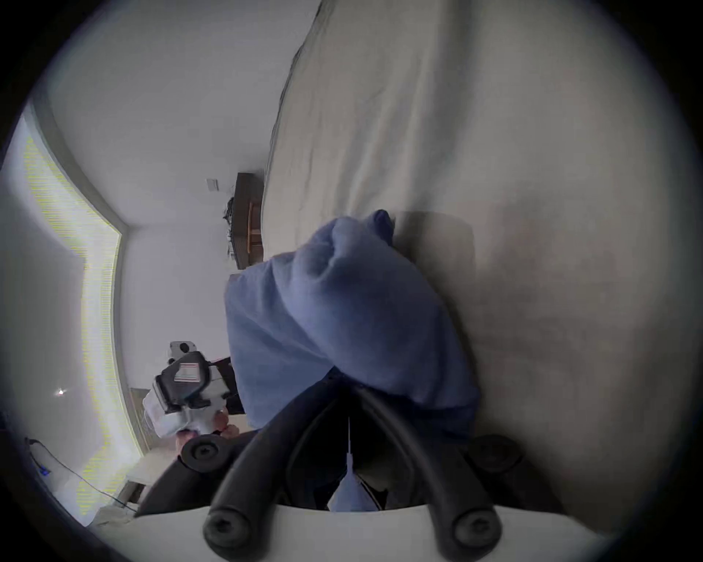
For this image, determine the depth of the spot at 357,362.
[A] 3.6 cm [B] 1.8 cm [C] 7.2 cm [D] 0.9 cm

[C] 7.2 cm

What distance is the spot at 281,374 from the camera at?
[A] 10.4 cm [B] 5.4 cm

[A] 10.4 cm

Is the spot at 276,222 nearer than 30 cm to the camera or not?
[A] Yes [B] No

[B] No

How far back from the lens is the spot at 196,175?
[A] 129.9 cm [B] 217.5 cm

[A] 129.9 cm

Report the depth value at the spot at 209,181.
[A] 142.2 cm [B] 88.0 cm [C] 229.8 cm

[A] 142.2 cm

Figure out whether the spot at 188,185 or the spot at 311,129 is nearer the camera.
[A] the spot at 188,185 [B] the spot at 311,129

[B] the spot at 311,129

